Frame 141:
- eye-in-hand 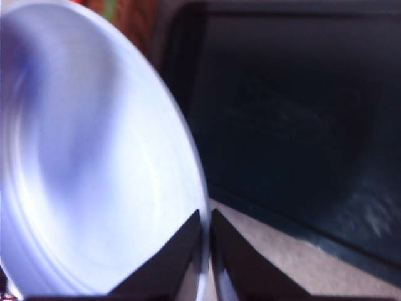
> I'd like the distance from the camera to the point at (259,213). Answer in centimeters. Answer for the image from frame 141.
21.8 cm
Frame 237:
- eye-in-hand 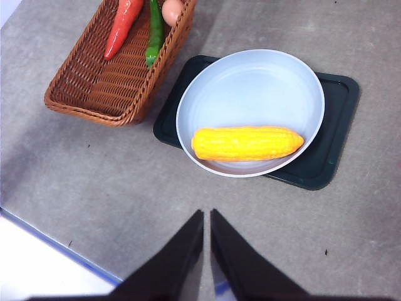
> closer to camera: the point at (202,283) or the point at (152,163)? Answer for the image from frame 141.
the point at (202,283)
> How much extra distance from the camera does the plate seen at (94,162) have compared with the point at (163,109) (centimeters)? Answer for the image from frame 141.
4.0 cm
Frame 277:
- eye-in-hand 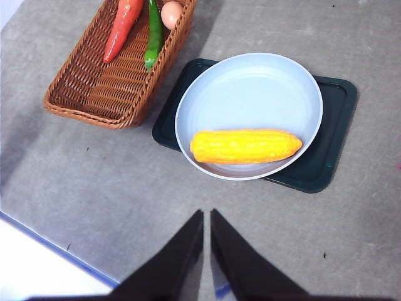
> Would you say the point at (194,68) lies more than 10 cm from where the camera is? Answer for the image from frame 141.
yes
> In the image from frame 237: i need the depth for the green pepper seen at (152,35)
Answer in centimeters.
48.2 cm
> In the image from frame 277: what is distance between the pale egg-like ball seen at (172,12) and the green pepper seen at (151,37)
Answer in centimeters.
5.4 cm
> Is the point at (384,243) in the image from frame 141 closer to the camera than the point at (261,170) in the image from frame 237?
yes
